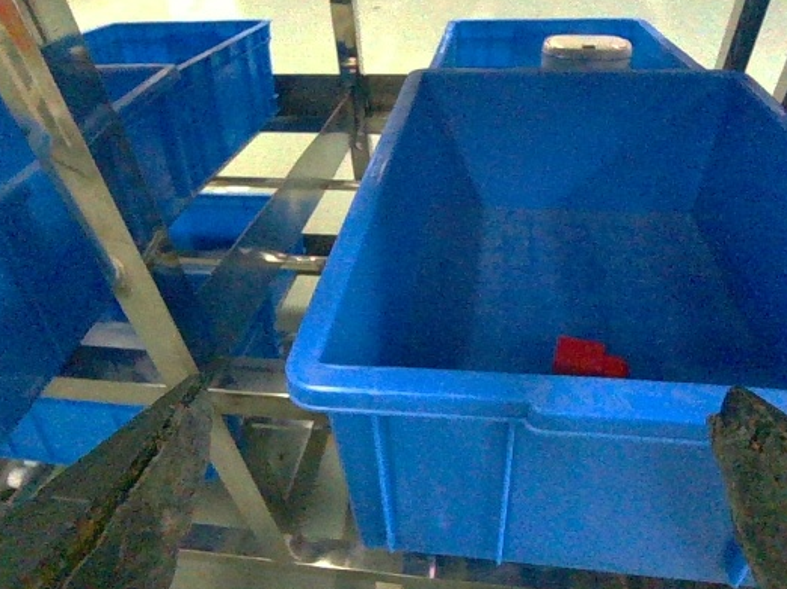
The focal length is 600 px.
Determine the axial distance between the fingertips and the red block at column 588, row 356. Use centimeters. 29.3
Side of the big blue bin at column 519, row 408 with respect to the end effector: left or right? right
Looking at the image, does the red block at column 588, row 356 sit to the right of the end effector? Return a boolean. True
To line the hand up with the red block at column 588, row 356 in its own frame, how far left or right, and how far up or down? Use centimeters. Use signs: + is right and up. (12.4, -22.9)
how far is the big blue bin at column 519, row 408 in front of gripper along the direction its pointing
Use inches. 4.8
